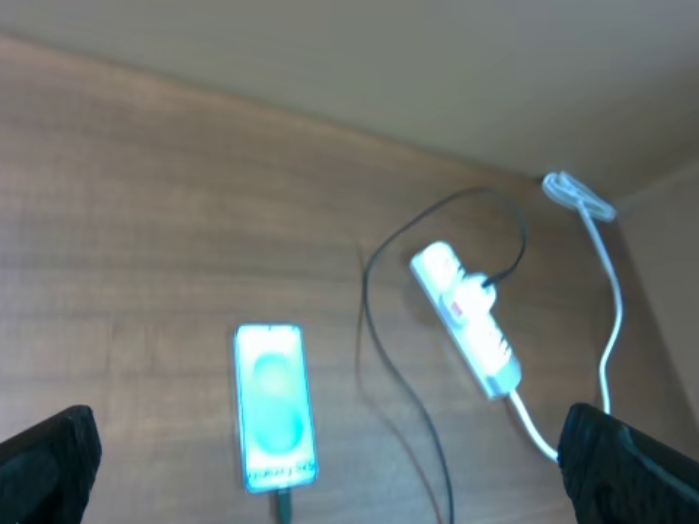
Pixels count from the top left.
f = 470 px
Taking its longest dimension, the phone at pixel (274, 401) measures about 0.149 m.
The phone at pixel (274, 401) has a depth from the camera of 0.443 m.
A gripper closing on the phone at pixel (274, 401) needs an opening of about 0.070 m.
